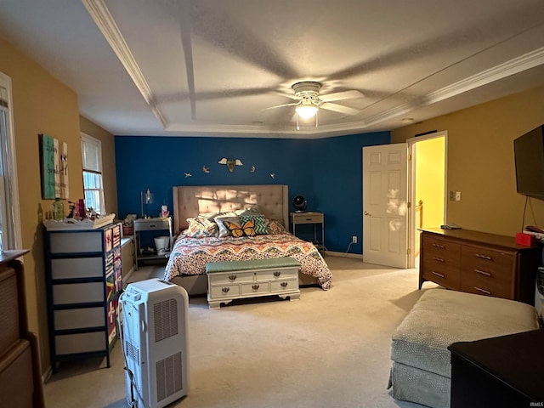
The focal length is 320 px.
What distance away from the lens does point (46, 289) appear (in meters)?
2.38

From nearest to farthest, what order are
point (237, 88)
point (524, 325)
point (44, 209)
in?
point (524, 325), point (44, 209), point (237, 88)

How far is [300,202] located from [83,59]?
4535mm

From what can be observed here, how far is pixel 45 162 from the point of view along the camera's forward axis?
2.37 meters

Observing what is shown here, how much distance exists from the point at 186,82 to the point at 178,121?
1944 millimetres

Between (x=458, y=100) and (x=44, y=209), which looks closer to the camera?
(x=44, y=209)

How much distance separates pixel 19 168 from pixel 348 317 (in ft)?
10.1

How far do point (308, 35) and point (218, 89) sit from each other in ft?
4.79

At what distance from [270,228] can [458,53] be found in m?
3.60

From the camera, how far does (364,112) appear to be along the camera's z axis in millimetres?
4691

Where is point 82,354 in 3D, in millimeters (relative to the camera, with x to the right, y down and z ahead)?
(-1451, 1146, 2439)

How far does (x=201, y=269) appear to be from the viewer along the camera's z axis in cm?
391

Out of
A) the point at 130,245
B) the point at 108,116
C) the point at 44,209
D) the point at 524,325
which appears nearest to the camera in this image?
the point at 524,325

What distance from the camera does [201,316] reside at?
3408mm

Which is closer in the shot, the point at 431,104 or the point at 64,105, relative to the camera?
the point at 64,105

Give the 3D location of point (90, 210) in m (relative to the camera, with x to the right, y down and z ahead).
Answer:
(-1.57, 0.06, 2.76)

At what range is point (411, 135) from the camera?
5.12 metres

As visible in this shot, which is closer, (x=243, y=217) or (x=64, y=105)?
(x=64, y=105)

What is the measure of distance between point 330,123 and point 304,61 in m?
2.85

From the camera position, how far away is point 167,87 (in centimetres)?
333

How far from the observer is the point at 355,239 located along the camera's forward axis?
240 inches

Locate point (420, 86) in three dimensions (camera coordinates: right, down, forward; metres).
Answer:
(1.61, -1.27, 3.46)

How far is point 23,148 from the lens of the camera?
212cm
